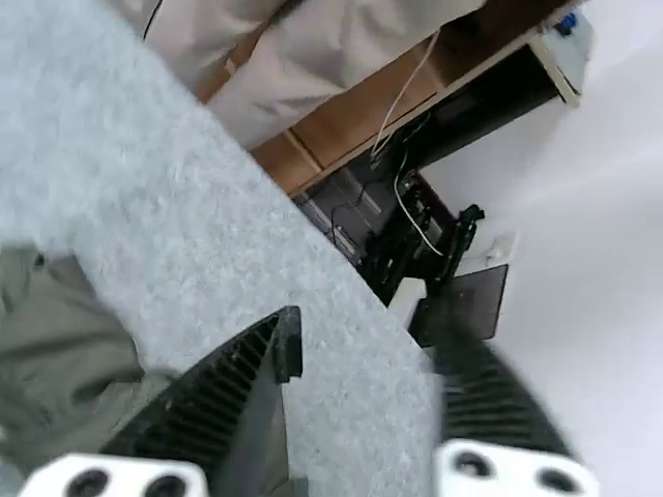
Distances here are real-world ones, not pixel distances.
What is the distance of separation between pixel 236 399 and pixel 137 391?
0.238 meters

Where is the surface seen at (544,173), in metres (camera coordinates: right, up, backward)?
(0.551, 0.171, -1.160)

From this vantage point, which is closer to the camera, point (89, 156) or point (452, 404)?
point (452, 404)

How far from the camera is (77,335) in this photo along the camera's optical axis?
292 millimetres

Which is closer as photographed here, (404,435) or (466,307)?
(404,435)

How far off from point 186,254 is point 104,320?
0.252 ft

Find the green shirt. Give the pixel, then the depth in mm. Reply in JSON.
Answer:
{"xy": [62, 361], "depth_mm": 282}

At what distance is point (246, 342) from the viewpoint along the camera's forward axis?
0.371 feet

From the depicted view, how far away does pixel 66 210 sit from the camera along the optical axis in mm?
315

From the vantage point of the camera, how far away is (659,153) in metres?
0.983

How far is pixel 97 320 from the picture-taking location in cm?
30.2

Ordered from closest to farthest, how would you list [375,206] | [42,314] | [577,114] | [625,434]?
[42,314], [625,434], [577,114], [375,206]

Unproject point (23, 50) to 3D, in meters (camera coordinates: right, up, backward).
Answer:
(-0.215, 0.140, -0.341)

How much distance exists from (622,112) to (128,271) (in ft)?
3.595

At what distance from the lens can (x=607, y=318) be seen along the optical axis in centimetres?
84.2

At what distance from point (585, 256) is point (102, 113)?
0.932 metres

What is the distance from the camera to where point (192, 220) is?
1.214ft

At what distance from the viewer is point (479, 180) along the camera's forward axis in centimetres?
128.3
